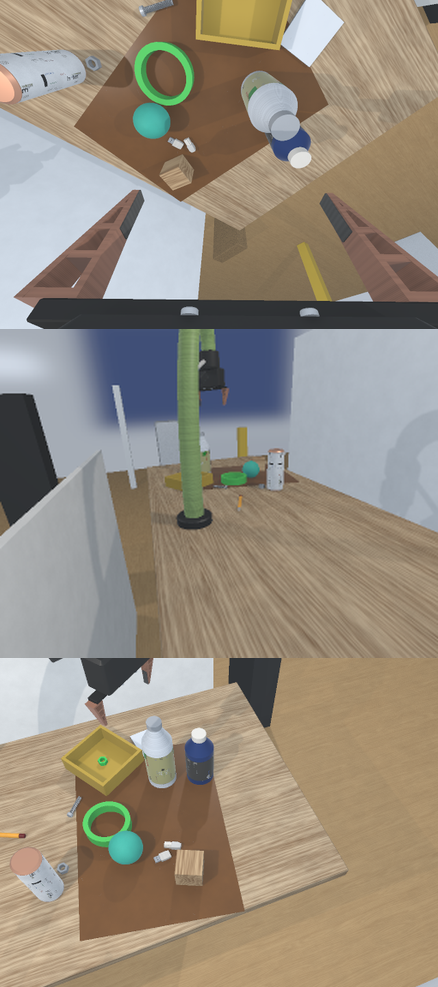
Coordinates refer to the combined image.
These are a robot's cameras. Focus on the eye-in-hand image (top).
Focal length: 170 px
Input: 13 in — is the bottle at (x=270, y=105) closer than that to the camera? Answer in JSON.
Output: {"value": true}
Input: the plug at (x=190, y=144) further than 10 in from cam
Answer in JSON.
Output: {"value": true}
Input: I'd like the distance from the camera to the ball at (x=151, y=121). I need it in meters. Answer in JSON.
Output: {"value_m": 0.303}
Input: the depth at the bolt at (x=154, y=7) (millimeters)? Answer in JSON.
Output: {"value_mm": 257}
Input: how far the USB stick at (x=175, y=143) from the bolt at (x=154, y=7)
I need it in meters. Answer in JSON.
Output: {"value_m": 0.226}
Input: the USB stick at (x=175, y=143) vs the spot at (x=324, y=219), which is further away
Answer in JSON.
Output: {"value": "spot at (x=324, y=219)"}
